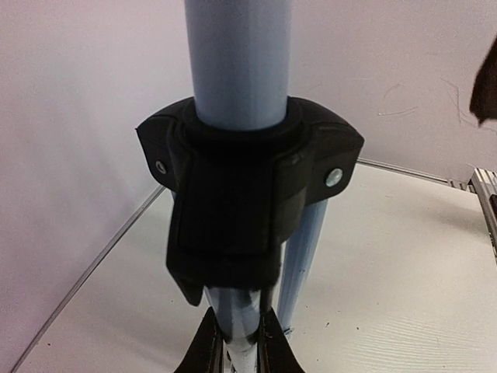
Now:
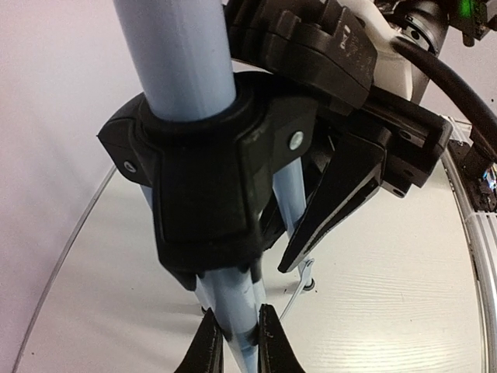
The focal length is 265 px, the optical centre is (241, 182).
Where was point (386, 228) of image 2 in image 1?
[424, 275]
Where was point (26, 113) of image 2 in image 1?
[80, 117]
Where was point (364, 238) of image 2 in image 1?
[404, 283]
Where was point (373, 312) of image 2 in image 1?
[409, 357]
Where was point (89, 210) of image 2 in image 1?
[126, 228]
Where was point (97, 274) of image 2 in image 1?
[126, 292]
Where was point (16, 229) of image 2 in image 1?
[49, 231]
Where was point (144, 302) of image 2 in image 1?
[175, 327]
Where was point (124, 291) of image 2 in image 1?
[154, 314]
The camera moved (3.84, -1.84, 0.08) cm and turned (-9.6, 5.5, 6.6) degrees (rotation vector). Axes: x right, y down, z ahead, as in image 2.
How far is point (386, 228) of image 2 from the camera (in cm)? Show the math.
Same point in image 1: (424, 275)
Lens distortion: too large to triangulate
Depth ~ 38.4 cm
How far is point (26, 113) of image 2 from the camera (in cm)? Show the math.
Same point in image 1: (80, 117)
Lens distortion: too large to triangulate
Depth ~ 31.1 cm
